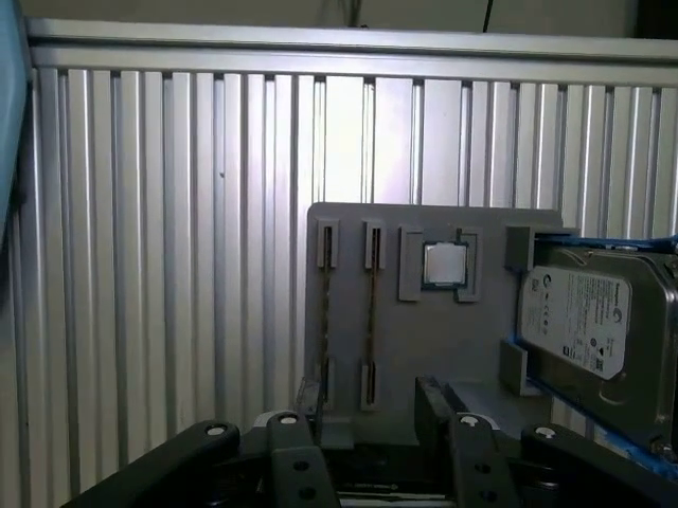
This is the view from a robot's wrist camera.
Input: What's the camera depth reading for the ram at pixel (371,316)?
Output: I'd say 33 centimetres.
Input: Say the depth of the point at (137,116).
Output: About 33 centimetres.
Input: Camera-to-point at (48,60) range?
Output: The point at (48,60) sits about 32 centimetres away.
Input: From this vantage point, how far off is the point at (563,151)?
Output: Roughly 34 centimetres.
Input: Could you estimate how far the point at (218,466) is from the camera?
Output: The camera is 10 centimetres from the point at (218,466).
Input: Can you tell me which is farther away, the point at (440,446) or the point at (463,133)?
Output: It's the point at (463,133).
